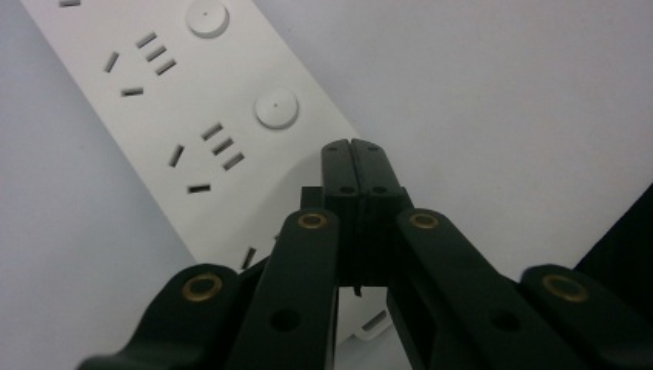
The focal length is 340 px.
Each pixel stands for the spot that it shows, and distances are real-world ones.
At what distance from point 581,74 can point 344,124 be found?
11.3 cm

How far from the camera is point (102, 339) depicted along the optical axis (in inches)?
5.29

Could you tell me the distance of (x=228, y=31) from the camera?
0.395 feet

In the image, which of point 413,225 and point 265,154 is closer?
point 413,225

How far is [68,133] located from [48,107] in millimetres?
16

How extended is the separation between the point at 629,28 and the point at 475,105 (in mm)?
78

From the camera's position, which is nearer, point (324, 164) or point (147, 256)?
point (324, 164)

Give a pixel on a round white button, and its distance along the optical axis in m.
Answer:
(276, 108), 0.115 m

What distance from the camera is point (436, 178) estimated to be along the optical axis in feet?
0.46

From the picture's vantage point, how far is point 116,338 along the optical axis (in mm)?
134

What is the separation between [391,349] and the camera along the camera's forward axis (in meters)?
0.13

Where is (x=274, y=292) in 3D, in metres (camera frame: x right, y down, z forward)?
(-0.009, 0.018, 0.055)

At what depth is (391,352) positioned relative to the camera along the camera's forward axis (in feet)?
0.43

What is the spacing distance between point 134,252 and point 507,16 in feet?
0.63

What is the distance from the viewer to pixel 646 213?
5.37 inches

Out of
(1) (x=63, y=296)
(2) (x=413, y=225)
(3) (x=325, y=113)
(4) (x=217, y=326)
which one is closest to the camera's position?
(4) (x=217, y=326)

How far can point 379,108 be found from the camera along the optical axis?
145 mm

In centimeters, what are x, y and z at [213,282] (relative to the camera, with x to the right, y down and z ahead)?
(-2.1, 1.8, 6.1)
